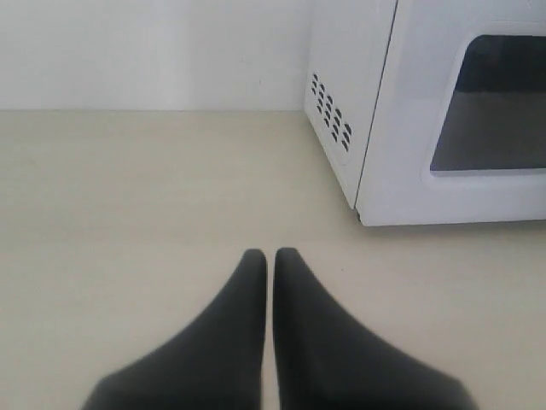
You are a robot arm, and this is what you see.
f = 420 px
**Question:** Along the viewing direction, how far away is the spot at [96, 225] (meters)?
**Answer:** 0.415 meters.

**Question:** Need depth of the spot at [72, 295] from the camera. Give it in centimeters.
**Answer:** 34.0 centimeters.

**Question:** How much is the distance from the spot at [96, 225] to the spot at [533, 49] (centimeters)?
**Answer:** 41.3 centimeters.

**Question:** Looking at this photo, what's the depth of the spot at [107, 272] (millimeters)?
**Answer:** 363 millimeters.

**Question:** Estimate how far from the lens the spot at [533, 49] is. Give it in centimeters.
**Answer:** 33.2 centimeters.

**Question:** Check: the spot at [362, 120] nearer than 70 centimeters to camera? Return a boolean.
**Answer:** True

